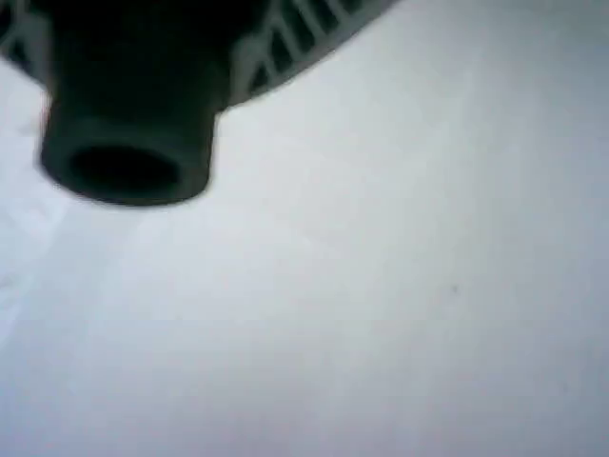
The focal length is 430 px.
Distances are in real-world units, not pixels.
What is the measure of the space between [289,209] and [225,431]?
0.419ft

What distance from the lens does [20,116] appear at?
0.21 metres

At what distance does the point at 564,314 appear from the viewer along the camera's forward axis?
9.60 inches

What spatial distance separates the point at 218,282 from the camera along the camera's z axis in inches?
9.00

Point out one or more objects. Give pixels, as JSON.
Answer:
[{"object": "black sleeve", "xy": [128, 143]}]

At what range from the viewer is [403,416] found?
246 mm

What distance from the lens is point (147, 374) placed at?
0.23 m

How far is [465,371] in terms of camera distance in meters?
0.24

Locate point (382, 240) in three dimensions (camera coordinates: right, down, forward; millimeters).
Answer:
(45, 10, 232)

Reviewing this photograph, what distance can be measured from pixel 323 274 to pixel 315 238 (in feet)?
0.07

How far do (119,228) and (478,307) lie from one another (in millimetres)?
197

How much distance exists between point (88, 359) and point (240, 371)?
0.08m

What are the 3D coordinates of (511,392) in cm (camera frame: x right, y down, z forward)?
(12.1, 9.8, 24.8)

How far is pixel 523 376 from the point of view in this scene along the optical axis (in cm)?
24.7

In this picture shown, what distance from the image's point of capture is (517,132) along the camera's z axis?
22.9cm
